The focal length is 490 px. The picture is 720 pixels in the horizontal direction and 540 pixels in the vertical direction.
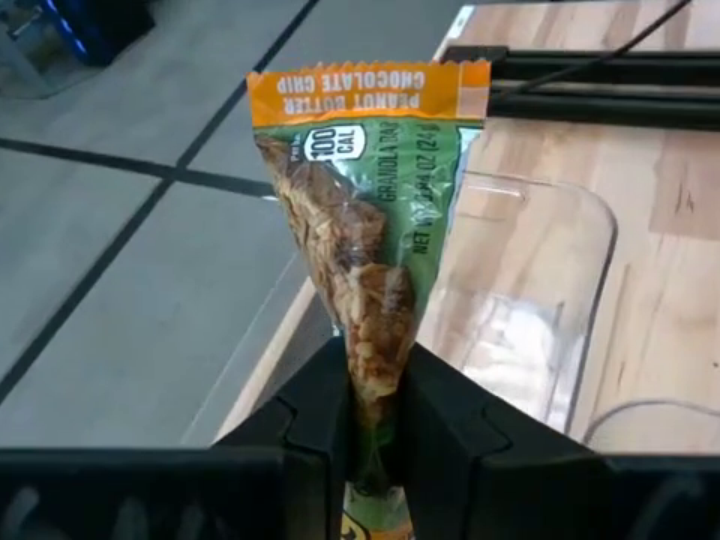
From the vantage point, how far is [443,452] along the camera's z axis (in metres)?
0.067

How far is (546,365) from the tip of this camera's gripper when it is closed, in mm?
252

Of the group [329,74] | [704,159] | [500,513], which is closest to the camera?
[500,513]

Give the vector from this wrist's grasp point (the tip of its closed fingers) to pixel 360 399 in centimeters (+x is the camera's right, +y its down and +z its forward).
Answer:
(-0.3, 0.3, -2.3)

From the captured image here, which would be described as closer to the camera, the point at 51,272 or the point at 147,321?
the point at 147,321

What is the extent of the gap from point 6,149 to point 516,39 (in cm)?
278.0

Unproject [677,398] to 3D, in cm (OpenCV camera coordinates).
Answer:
(18.8, 7.6, 29.8)

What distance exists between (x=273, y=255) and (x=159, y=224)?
1.737ft

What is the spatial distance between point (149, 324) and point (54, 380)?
1.077 ft

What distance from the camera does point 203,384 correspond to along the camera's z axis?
130.0 cm

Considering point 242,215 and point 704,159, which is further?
point 242,215

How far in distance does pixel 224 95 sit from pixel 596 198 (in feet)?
6.975

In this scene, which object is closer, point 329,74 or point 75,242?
point 329,74

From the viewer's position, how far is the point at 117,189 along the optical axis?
6.396ft

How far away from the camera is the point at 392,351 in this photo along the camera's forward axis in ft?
0.283

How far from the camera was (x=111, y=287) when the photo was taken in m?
1.606

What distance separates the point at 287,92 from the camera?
0.307 ft

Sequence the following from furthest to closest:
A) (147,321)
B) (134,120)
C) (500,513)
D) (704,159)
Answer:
(134,120) > (147,321) > (704,159) > (500,513)

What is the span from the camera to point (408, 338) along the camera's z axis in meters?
0.088

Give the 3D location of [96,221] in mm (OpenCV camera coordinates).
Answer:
(-1041, -193, 1849)

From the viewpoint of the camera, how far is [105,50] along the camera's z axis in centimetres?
265.4

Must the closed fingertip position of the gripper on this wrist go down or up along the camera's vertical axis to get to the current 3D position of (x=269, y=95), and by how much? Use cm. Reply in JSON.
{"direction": "up", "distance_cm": 5.4}

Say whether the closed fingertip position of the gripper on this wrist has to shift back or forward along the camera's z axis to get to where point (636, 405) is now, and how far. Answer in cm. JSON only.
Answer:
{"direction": "forward", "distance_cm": 19.1}

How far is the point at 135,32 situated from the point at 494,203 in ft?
10.057

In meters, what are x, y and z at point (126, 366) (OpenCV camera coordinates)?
(-0.691, 0.287, 1.388)

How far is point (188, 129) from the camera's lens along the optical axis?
2112mm
